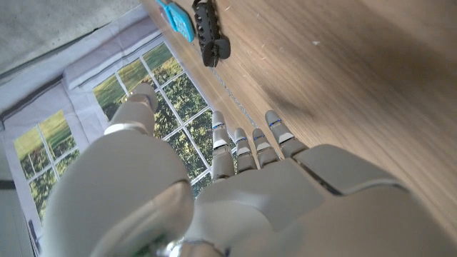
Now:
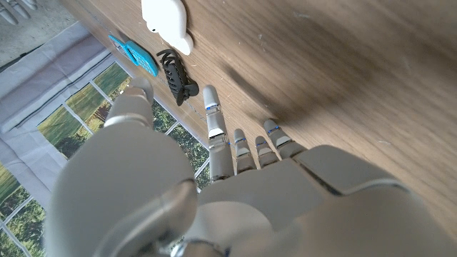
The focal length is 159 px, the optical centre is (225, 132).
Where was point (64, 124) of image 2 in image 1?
[112, 90]
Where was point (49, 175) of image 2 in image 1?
[93, 132]
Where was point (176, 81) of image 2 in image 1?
[206, 32]
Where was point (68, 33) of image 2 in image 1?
[132, 14]
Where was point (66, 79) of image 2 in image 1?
[121, 52]
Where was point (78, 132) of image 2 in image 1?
[121, 99]
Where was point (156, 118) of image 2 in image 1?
[189, 99]
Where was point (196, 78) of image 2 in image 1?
[228, 32]
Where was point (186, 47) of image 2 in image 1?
out of view
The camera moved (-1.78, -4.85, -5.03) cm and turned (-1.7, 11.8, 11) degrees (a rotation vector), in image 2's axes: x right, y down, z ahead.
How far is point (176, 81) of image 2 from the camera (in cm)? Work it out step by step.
In image 1: (206, 32)
Lens distortion: small, but non-square pixels can throw off triangulation
Depth by eye ≈ 25.5 cm
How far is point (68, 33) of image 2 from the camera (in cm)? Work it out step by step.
In image 1: (132, 14)
Lens distortion: small, but non-square pixels can throw off triangulation
Depth by eye ≈ 72.5 cm
